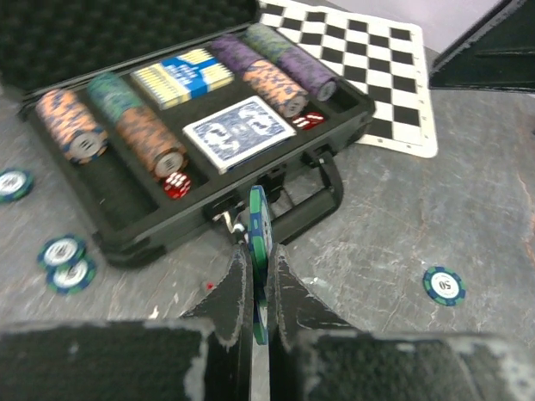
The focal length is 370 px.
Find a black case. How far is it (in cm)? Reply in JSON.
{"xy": [56, 40], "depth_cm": 38.7}
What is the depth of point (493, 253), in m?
0.386
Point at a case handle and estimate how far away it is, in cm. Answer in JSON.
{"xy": [309, 212], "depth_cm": 36.6}
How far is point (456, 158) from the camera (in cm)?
46.6
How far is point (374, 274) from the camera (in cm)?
35.8
